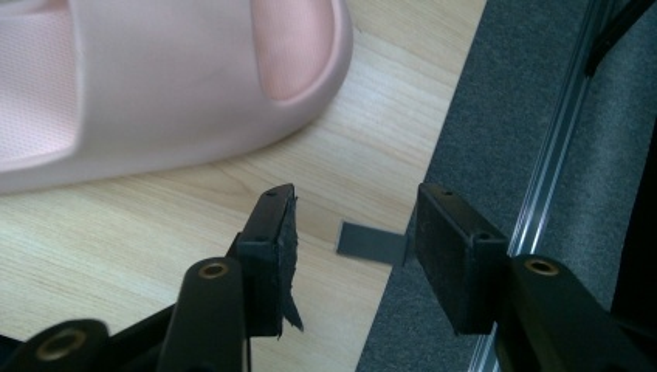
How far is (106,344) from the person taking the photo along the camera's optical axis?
55 mm

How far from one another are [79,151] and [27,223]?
68 mm

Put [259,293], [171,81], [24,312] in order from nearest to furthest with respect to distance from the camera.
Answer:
1. [259,293]
2. [171,81]
3. [24,312]

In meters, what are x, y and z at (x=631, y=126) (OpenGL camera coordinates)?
(0.952, 0.187, -1.049)

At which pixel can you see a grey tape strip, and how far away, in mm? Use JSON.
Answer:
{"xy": [372, 242], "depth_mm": 214}

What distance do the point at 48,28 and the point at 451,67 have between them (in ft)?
0.771

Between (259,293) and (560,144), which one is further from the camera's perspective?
(560,144)

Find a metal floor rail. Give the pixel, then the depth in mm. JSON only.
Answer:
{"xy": [544, 192], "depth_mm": 976}

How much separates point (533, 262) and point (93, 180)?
213 mm

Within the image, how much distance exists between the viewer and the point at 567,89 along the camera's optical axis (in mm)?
1022

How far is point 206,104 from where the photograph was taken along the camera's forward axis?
155mm

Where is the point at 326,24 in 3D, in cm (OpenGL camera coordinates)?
(-0.1, 9.0, -18.6)

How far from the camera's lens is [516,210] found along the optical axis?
0.957m

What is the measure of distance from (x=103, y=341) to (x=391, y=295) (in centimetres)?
90.3

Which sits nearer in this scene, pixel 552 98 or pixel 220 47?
pixel 220 47

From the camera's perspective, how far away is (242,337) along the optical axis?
0.174ft

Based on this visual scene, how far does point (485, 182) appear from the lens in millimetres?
950

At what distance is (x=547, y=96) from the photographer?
1.006 metres

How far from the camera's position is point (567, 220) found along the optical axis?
98.1 centimetres
